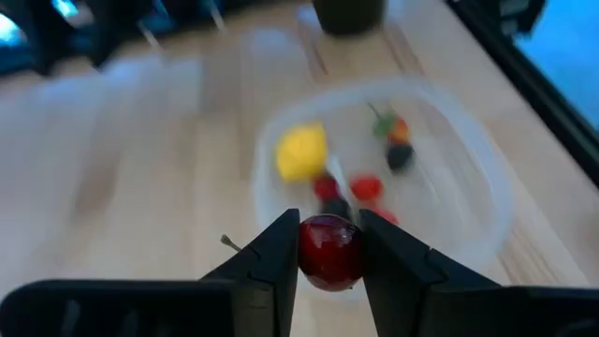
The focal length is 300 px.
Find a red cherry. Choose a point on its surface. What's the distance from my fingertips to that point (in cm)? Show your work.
Where the fingertips would meet: at (330, 224), depth: about 11.0 cm
Red cherry: at (329, 258), depth: about 9.0 cm
Ahead = object depth - fingertip depth = 9.0 - 11.0 = -2.0 cm
Right of the fingertips: about -0.2 cm
Down from the fingertips: about 0.7 cm
Total distance = sqrt(ahead^2 + right^2 + down^2) = sqrt((-2.0)^2 + (-0.2)^2 + 0.7^2) = 2.1 cm
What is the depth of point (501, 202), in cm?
24.0
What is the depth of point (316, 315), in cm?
22.4
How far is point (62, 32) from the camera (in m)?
0.267
